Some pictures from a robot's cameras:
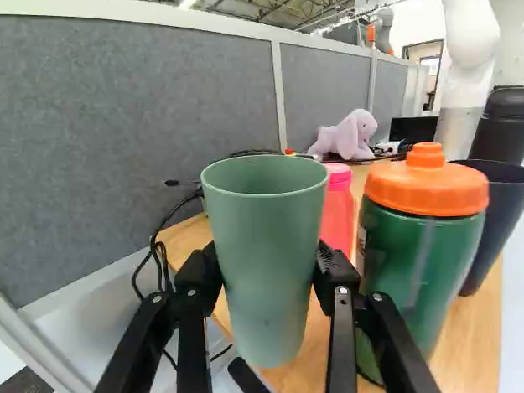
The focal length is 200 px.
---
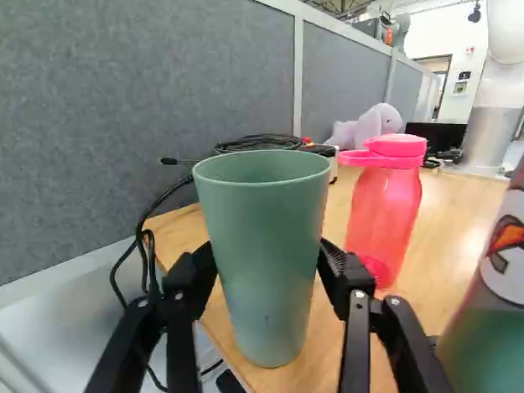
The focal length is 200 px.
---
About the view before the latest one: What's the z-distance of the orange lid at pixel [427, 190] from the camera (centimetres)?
10.7
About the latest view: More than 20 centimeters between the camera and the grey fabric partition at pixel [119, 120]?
Yes.
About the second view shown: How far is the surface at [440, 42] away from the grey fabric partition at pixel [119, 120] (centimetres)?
661.2
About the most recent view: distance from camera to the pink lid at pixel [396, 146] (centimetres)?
17.8
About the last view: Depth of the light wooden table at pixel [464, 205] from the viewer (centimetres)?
40.9
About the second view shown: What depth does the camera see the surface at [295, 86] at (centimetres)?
65.5
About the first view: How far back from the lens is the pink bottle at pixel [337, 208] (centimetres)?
26.8
